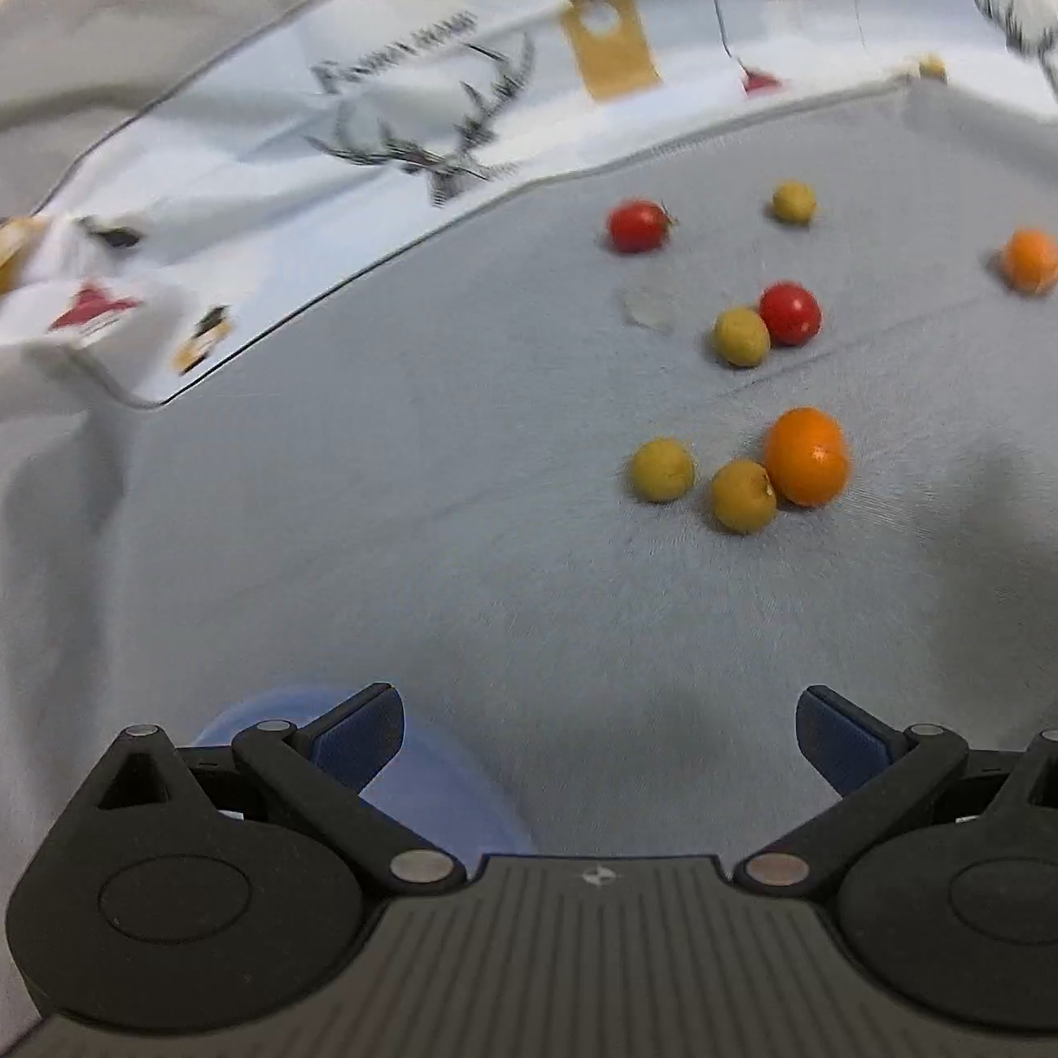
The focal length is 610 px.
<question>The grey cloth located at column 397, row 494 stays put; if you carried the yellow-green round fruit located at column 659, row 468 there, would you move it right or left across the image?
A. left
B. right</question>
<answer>A</answer>
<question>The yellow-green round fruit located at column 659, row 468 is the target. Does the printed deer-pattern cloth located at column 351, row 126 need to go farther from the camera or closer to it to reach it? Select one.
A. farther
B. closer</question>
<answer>B</answer>
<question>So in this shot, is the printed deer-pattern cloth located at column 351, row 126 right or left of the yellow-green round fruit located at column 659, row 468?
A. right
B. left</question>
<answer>B</answer>
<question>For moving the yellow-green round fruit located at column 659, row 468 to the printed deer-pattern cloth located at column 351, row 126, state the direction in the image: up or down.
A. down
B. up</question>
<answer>B</answer>
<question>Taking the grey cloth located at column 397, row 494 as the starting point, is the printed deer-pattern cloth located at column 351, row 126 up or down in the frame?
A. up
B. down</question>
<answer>A</answer>
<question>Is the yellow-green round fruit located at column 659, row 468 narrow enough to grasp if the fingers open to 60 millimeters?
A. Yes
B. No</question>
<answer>A</answer>
